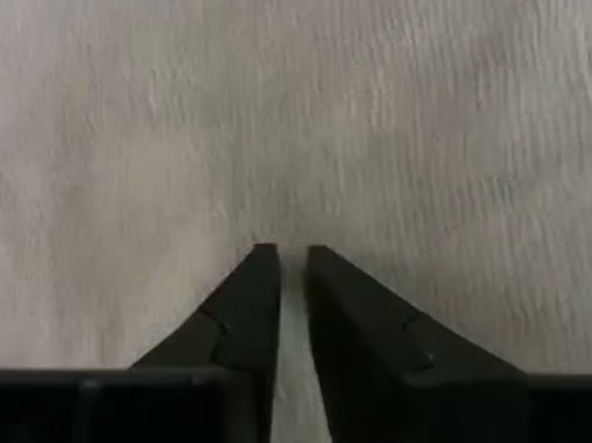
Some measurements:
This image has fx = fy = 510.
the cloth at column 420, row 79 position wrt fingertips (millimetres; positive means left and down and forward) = (-27, -38, 18)
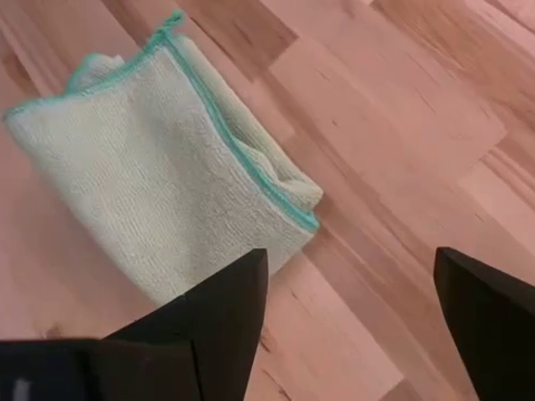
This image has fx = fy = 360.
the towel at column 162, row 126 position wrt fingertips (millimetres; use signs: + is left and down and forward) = (110, -21, 131)
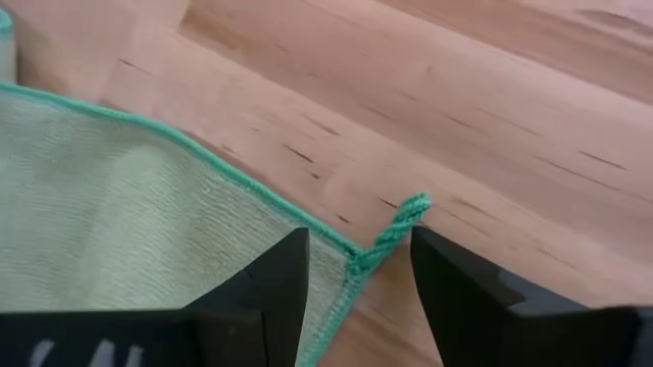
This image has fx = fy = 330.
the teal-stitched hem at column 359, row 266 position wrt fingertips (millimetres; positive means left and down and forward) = (1, 14, 7)
